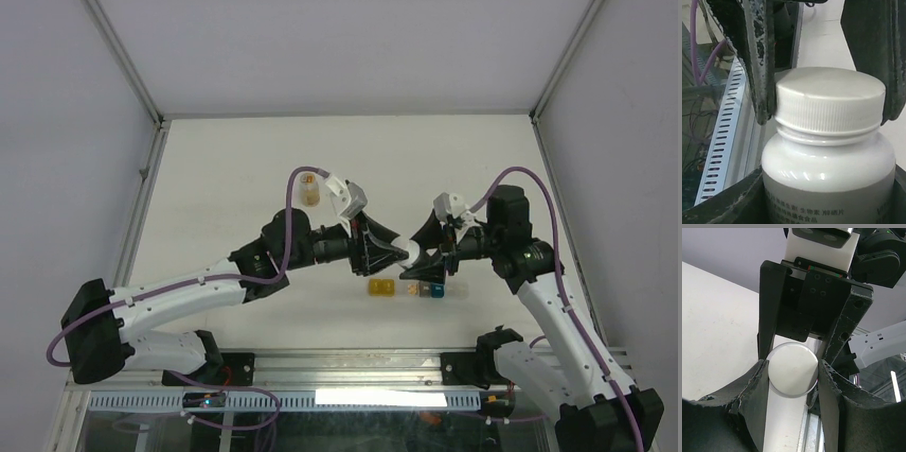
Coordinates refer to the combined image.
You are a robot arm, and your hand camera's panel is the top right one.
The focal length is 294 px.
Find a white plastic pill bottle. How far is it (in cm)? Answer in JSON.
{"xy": [829, 196], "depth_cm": 9.2}
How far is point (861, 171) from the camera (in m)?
0.094
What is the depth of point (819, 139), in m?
0.092
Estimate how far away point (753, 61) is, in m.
0.090
